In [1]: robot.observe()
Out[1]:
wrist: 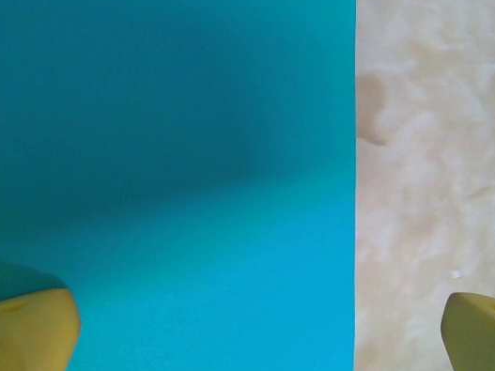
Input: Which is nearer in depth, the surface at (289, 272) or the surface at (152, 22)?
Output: The surface at (152, 22) sits closer.
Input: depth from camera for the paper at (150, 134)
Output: Looks like 97 millimeters.
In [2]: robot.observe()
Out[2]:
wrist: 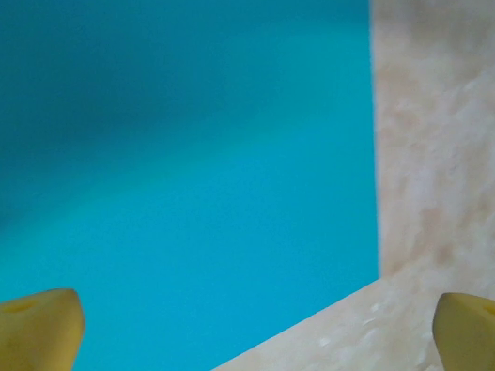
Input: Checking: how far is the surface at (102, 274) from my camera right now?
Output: Close to 139 millimeters.
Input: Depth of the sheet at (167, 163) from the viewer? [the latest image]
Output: The depth is 148 millimeters.
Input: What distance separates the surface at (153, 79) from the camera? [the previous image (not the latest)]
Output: Approximately 94 millimeters.
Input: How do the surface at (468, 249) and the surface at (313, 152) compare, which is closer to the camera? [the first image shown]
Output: The surface at (313, 152), by the look of it.
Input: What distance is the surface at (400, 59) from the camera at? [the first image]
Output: That's 142 millimeters.
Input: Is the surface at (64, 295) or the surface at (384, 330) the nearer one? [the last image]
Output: The surface at (64, 295), by the look of it.
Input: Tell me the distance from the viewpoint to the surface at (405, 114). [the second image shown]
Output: It's about 233 millimeters away.
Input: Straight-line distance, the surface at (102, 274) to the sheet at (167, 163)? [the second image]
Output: roughly 49 millimeters
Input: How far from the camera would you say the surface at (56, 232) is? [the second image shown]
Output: The camera is 129 millimeters from the surface at (56, 232).
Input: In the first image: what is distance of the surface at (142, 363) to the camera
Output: The surface at (142, 363) sits about 110 millimeters away.
